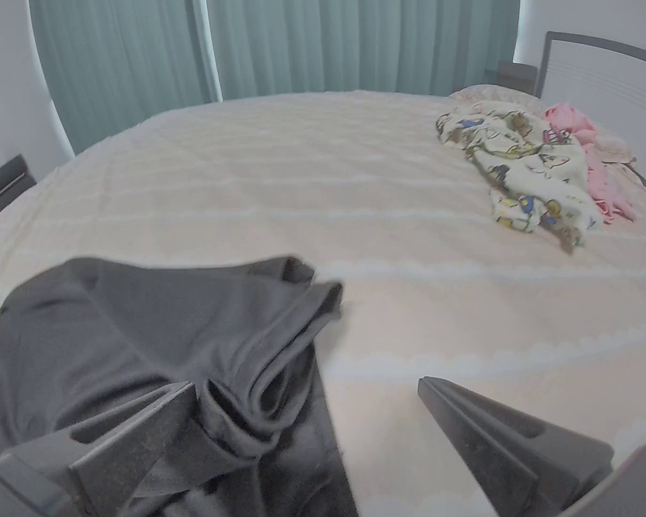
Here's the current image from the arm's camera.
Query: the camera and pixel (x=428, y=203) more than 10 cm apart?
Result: yes
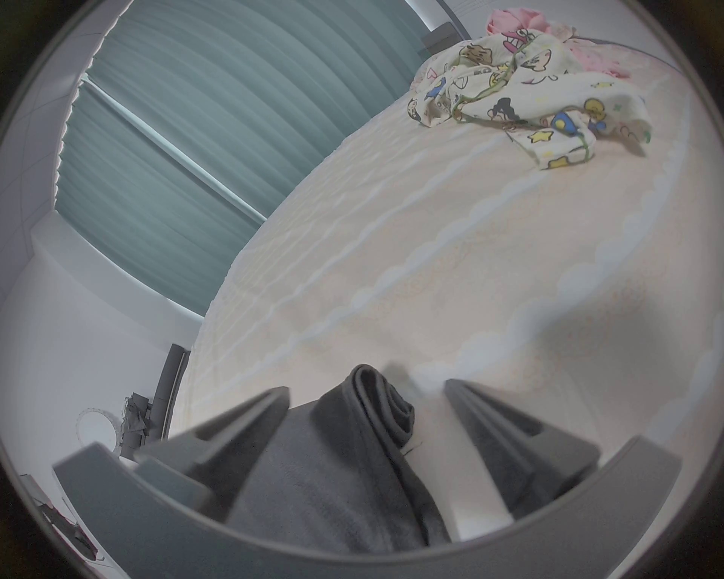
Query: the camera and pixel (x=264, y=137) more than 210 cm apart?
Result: no
